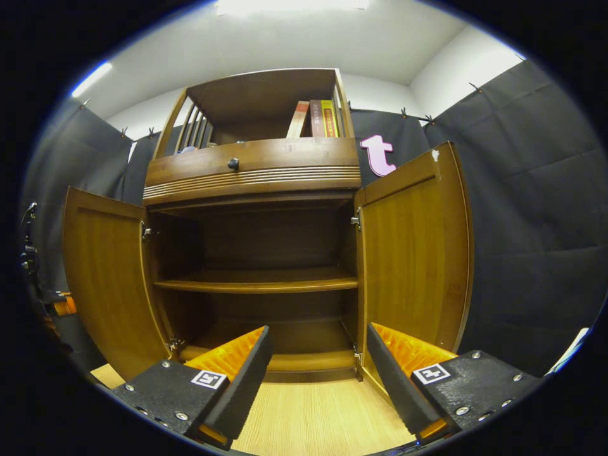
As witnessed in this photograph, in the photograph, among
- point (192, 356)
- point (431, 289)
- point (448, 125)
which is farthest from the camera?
point (448, 125)

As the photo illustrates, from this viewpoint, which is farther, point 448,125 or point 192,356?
point 448,125

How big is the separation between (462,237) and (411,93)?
2.23 metres

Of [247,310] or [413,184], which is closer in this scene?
[413,184]

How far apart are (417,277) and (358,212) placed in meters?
0.22

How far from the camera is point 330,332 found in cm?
65.9

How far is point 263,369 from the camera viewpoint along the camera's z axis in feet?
0.33

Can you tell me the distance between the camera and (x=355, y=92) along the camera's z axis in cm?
117.0

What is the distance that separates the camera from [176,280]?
1.643ft

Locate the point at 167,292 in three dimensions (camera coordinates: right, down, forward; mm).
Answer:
(-422, 219, 491)

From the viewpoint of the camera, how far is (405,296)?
0.837 ft

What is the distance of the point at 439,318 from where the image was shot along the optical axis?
6.79 inches

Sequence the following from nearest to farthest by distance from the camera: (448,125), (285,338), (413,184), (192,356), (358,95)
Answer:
1. (413,184)
2. (192,356)
3. (285,338)
4. (448,125)
5. (358,95)

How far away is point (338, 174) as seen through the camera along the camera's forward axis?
1.427 feet

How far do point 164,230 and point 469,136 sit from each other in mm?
1534

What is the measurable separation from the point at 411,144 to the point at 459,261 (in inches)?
45.81

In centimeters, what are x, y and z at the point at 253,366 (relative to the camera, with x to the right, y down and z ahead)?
(-3.0, 8.9, 8.8)

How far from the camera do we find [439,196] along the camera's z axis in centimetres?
18.6

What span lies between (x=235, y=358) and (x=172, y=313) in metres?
0.58

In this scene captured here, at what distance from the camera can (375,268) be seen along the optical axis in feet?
1.17

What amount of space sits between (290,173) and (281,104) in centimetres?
57.5

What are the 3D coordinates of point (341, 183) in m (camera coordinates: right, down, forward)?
(0.081, -0.110, 0.431)

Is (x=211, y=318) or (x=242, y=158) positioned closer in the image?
(x=242, y=158)
